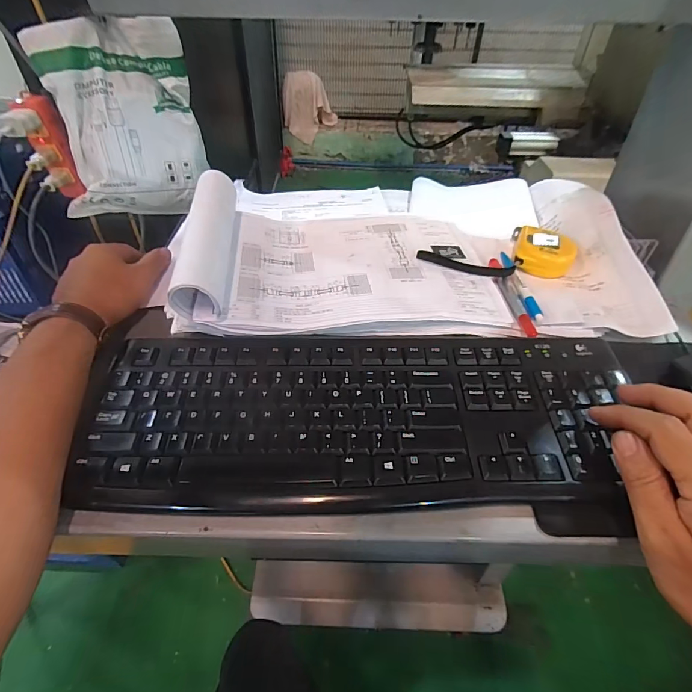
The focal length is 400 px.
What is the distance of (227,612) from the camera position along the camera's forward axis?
1136 millimetres

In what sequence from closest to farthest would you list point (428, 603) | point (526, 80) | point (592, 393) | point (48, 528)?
1. point (48, 528)
2. point (592, 393)
3. point (428, 603)
4. point (526, 80)

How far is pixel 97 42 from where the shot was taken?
0.557 m

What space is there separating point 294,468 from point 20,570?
17.8cm

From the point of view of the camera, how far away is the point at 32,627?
1080 mm

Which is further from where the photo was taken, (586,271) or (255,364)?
(586,271)

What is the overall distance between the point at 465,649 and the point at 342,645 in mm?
343

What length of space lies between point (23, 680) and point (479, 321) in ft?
4.741

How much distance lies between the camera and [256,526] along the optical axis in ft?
0.909

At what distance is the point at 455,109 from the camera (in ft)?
7.078

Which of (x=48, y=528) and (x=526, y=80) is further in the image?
(x=526, y=80)

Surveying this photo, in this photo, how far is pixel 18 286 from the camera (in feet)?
2.466

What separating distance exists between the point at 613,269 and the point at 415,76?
6.969 ft

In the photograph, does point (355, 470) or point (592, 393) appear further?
point (592, 393)

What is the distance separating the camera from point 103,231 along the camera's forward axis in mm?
836

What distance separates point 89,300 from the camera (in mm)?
343

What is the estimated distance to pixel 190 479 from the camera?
0.281 meters

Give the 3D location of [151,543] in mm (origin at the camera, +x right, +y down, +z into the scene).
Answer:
(-612, 622, 1256)

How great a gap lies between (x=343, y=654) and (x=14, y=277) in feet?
3.834

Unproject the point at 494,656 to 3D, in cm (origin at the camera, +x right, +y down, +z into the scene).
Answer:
(40.8, 85.1, 109.3)

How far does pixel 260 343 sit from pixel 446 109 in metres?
2.313

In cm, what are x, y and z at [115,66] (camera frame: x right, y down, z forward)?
(-33.1, -40.2, 57.4)

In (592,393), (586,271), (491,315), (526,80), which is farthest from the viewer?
(526,80)
